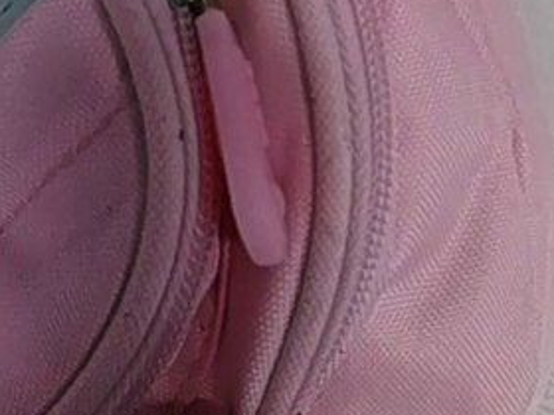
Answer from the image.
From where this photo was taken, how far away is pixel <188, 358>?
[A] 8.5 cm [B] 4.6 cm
A
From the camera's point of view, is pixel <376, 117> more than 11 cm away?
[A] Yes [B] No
B
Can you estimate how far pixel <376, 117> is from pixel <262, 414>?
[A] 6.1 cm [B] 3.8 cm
B
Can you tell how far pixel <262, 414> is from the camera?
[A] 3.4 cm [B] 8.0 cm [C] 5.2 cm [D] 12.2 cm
B
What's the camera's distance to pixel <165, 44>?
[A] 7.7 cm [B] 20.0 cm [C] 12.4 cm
A
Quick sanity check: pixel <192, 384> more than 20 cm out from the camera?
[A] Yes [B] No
B
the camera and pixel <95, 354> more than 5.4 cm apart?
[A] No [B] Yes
B
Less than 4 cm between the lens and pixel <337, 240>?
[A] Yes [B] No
B
